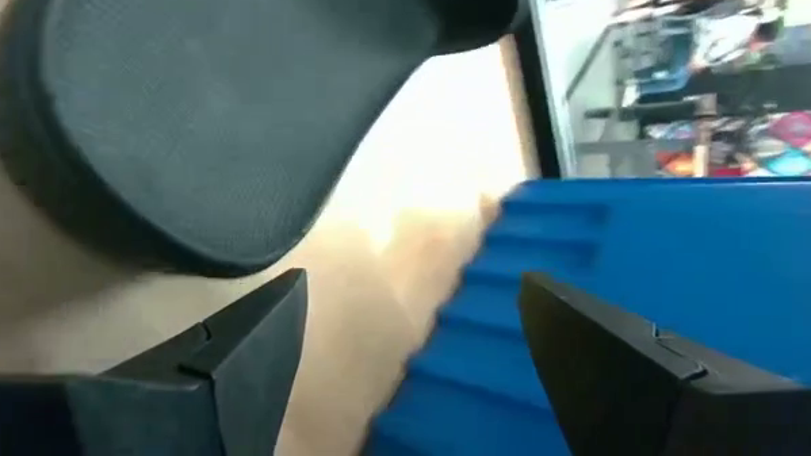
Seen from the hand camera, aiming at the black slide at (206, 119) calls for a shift up.
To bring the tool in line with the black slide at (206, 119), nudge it left.
